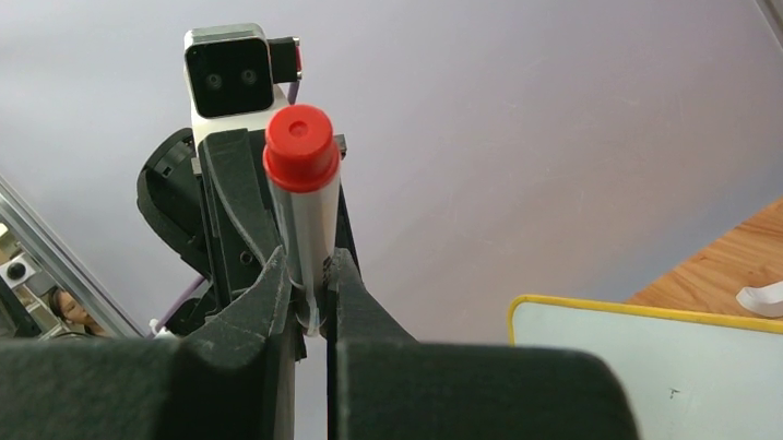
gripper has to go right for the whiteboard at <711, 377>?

yep

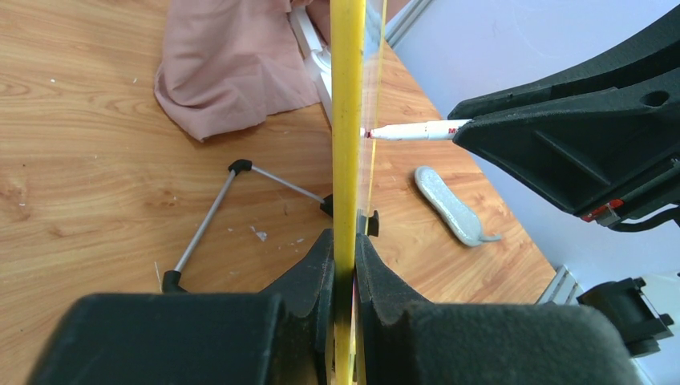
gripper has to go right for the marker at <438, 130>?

yep

